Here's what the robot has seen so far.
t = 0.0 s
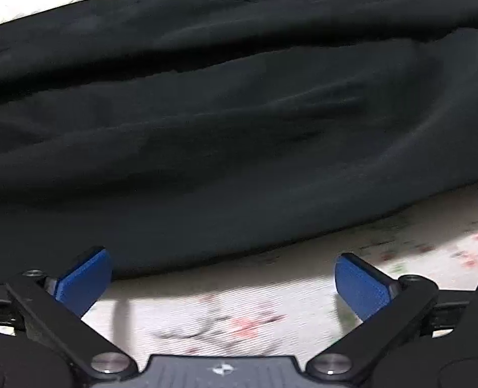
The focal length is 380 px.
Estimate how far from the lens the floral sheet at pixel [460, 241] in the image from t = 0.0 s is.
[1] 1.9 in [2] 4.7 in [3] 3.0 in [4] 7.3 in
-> 4
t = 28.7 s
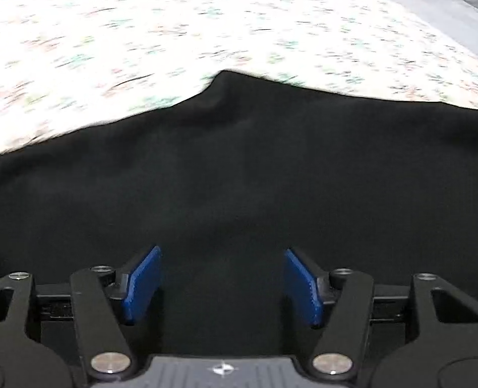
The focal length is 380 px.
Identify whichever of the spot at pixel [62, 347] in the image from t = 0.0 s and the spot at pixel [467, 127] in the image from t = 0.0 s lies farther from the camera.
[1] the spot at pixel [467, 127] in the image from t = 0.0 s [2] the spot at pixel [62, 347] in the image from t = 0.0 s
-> 1
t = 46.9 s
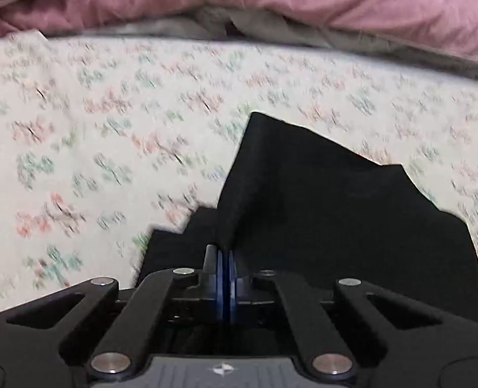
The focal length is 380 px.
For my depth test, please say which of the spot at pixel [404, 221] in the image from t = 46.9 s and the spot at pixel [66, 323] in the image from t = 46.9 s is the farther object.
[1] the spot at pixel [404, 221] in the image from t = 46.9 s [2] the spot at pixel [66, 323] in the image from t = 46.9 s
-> 1
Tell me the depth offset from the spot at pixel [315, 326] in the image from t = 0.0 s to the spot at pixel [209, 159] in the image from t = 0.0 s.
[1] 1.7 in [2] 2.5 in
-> 1
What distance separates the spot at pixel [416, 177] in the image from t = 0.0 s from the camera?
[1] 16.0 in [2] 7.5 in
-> 2
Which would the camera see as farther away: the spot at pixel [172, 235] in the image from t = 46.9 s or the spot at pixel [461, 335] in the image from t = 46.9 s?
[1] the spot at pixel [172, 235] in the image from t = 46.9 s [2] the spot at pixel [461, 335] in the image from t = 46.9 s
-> 1
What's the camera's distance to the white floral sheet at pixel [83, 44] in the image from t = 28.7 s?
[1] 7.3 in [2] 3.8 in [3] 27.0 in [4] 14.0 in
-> 4
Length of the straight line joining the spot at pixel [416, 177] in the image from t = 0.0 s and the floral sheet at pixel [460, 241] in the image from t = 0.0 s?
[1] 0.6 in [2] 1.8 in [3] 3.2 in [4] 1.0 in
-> 2
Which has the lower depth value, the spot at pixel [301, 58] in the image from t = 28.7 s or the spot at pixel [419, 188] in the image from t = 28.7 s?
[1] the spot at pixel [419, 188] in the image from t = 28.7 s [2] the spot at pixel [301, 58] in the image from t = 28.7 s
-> 1
